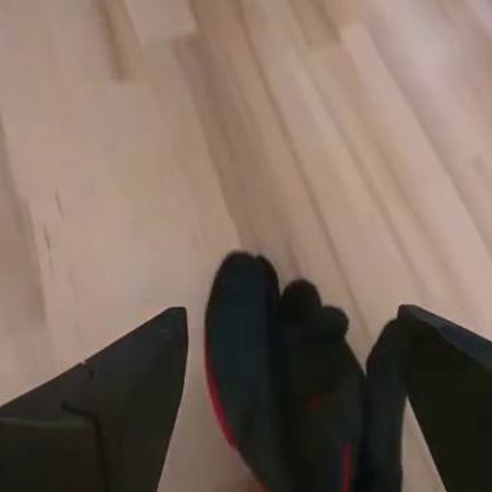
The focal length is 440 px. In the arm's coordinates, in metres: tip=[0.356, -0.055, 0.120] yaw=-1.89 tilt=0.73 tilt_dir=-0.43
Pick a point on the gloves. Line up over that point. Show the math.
Gloves: at (278, 362)
Where the gripper would land: (260, 363)
Offset right in the image ≈ 0.008 m
Offset up in the image ≈ 0.001 m
Image right, in the arm's axes = (cos(yaw), sin(yaw)) = (cos(-1.89), sin(-1.89)) = (-0.314, -0.949)
Image up, in the arm's axes = (-sin(yaw), cos(yaw)) = (0.949, -0.314)
Move = offset right × image right + offset up × image up = 0.008 × (-0.314, -0.949) + 0.001 × (0.949, -0.314) = (-0.002, -0.008) m
New position = tip + move = (0.356, -0.055) + (-0.002, -0.008) = (0.354, -0.063) m
Length of the move = √((-0.002)² + (-0.008)²) = 0.008 m
Lined up to begin with (within 0.02 m)? 0.008 < 0.02, so yes
